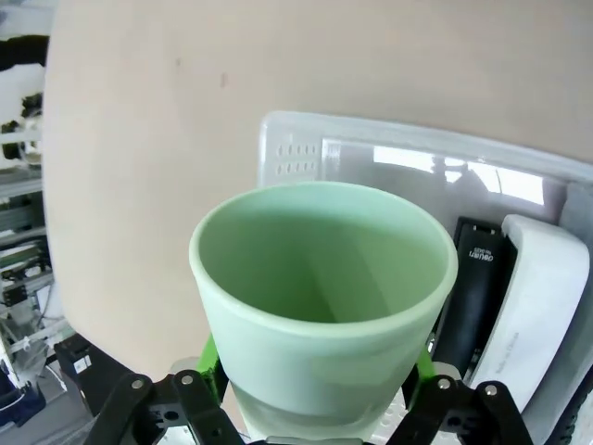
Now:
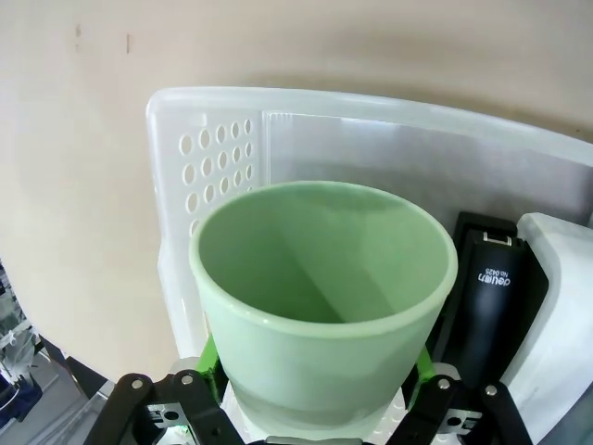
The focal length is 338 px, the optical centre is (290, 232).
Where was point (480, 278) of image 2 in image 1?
[470, 254]
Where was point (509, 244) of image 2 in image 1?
[492, 233]
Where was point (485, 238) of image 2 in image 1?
[475, 228]
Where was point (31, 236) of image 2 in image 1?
[89, 232]
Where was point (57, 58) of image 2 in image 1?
[153, 80]
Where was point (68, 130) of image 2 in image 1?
[154, 140]
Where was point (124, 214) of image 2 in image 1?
[195, 214]
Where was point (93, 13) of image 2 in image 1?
[192, 49]
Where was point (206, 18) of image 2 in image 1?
[287, 68]
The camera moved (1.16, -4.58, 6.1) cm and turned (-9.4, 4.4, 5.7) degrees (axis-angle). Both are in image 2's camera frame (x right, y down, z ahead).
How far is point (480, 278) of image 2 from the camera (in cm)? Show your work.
In image 1: (470, 254)
Lens distortion: too large to triangulate
Depth by eye ≈ 12.8 cm
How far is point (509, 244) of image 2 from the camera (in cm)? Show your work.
In image 1: (492, 233)
Lens distortion: too large to triangulate
Depth by eye ≈ 12.3 cm
